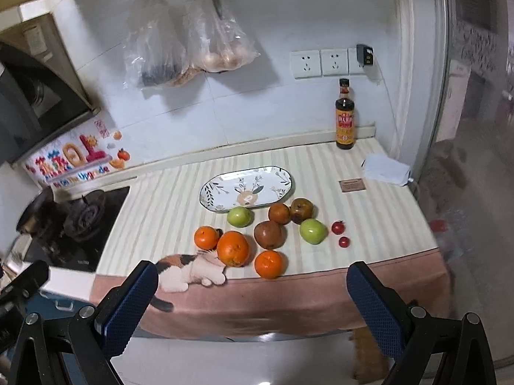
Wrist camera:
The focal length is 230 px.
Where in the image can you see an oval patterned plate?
[283, 182]
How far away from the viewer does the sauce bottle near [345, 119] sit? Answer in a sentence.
I'd say 64.6 cm.
